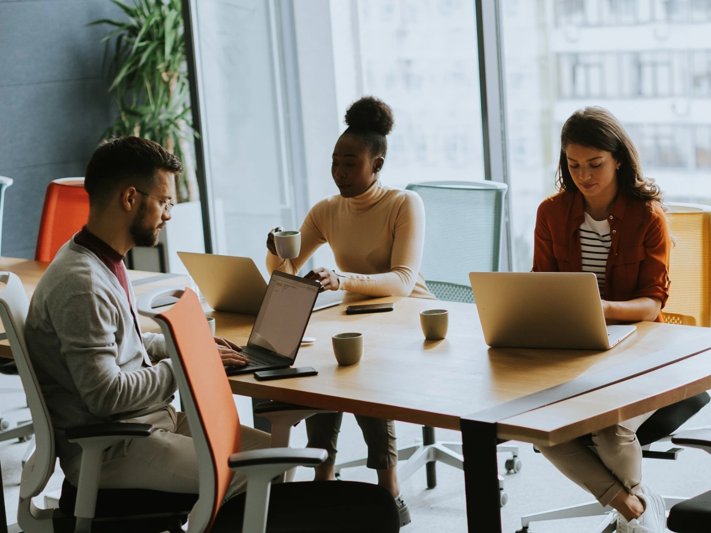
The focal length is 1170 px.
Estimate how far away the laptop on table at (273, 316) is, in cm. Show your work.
Opposite edges: (287, 273), (237, 374)
Physical size ≈ 28.1 cm
Size in the image = √((287 - 237)² + (374 - 273)²) = 113 px
Depth = focal length × physical size / size in the image = 1170 × 28.1 / 113 = 290.9 cm
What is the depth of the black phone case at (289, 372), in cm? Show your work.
Opposite edges: (254, 376), (316, 370)
Physical size ≈ 15.0 cm
Size in the image = √((316 - 254)² + (376 - 370)²) = 62 px
Depth = focal length × physical size / size in the image = 1170 × 15.0 / 62 = 283.1 cm
